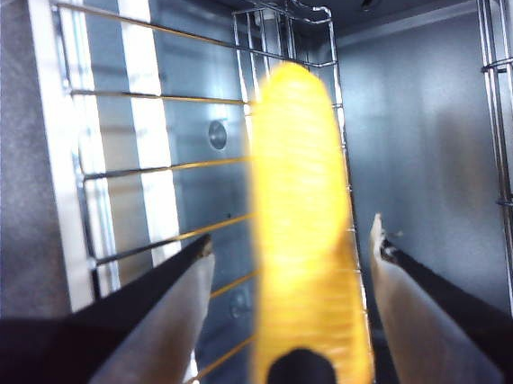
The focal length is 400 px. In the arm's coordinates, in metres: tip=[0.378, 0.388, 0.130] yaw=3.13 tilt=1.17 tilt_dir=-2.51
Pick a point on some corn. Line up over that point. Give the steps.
Corn: at (302, 222)
Where the gripper would land: (87, 245)
Offset right in the image ≈ 0.030 m
Offset up in the image ≈ 0.010 m
Image right, in the arm's axes = (cos(yaw), sin(yaw)) = (cos(3.13), sin(3.13)) = (-1.000, 0.012)
Image up, in the arm's axes = (-sin(yaw), cos(yaw)) = (-0.012, -1.000)
Move = offset right * image right + offset up * image up = 0.030 * (-1.000, 0.012) + 0.010 * (-0.012, -1.000) = (-0.030, -0.010) m
New position = tip + move = (0.378, 0.388) + (-0.030, -0.010) = (0.348, 0.378) m
Distance to move = sqrt((-0.030)^2 + (-0.010)^2) = 0.032 m
Lined up before moving (within 0.02 m)? 0.032 >= 0.02, so no
